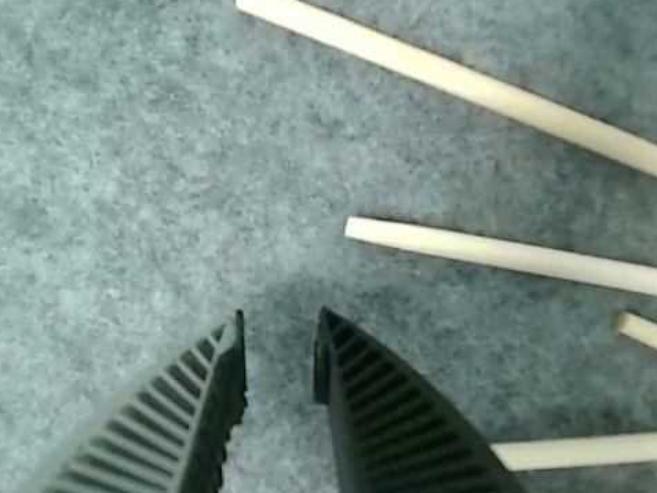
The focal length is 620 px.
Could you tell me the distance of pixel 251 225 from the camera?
121 millimetres

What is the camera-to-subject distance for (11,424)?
0.123 metres

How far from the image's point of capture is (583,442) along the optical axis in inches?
4.96

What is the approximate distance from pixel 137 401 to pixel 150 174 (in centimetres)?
4.5

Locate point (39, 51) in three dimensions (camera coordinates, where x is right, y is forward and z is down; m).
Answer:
(-0.054, 0.115, -0.036)

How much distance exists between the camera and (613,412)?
13.0 centimetres

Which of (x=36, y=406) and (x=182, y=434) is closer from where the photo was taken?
(x=182, y=434)

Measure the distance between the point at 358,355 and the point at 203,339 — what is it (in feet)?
0.089

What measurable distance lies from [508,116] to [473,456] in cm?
6.4

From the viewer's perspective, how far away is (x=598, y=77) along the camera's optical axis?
4.71 inches

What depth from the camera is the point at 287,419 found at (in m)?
0.126

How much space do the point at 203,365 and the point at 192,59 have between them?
57 millimetres

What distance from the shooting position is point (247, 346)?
124mm

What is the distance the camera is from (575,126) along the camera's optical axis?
0.389ft

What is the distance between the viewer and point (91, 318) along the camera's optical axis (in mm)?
121

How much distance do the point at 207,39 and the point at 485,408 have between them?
0.090 metres

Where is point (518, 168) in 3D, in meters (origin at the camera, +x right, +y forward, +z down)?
(0.036, 0.122, -0.015)

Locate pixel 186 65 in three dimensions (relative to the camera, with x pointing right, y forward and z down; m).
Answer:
(-0.027, 0.116, -0.034)

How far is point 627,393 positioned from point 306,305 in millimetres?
67

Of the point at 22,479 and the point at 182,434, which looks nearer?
the point at 182,434
